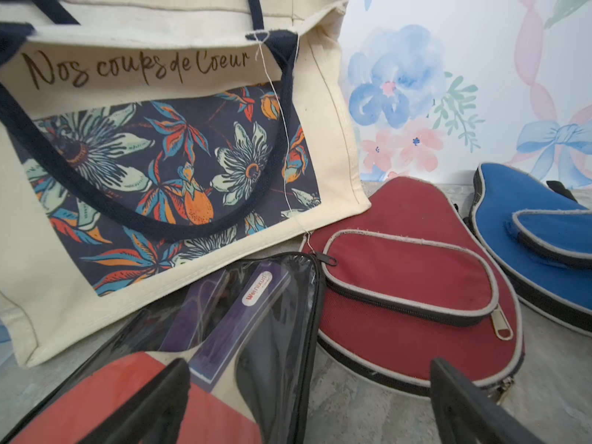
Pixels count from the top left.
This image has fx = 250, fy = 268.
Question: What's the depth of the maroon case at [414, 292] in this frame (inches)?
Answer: approximately 7.5 in

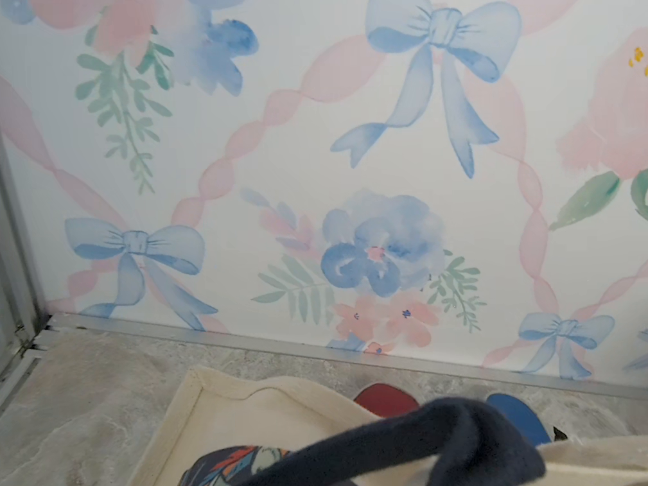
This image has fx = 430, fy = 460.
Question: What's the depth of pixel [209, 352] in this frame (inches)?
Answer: approximately 20.9 in

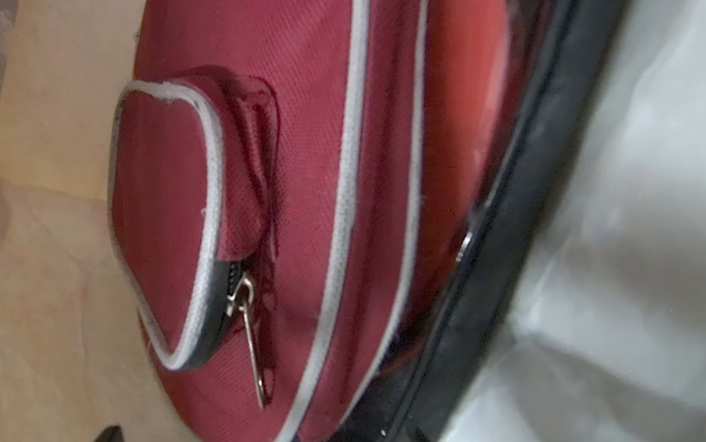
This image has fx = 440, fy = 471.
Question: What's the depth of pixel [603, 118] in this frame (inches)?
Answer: approximately 3.9 in

